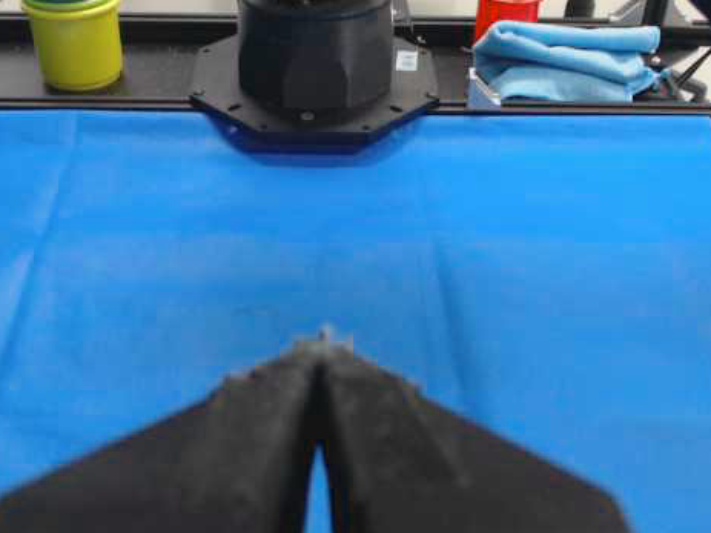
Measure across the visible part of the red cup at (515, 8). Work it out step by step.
Physical size ~ 6.1 cm
Edge pixels: (476, 8), (539, 8)
Apparent size = 539 - 476 = 63 px
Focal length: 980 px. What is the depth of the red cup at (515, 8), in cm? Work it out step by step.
Distance from the camera = focal length * physical size / apparent size = 980 * 6.1 / 63 = 94.9 cm
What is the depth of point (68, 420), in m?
0.551
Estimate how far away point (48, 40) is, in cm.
87.8
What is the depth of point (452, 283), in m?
0.659
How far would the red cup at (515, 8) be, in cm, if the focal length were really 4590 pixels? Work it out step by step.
Distance from the camera = focal length * physical size / apparent size = 4590 * 6.1 / 63 = 444.4 cm
